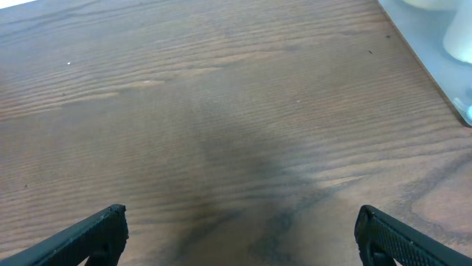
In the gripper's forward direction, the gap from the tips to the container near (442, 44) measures 225 mm.
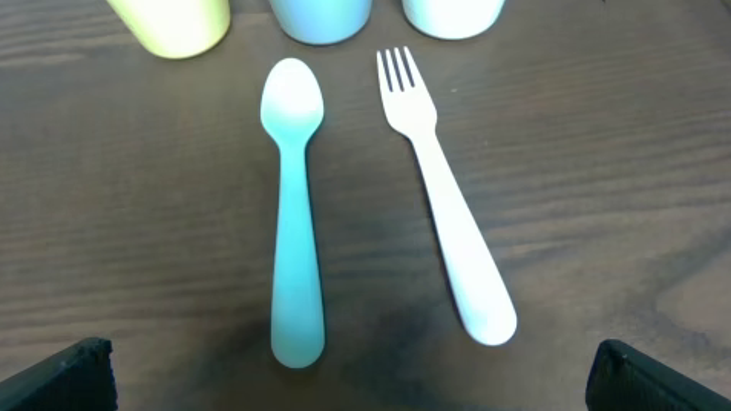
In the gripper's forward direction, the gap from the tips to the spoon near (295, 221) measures 131 mm.
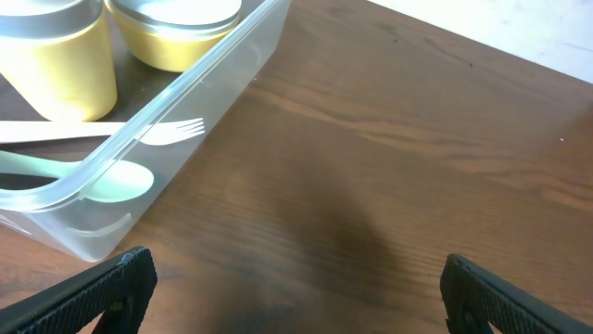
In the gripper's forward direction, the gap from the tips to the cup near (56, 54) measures 111 mm.
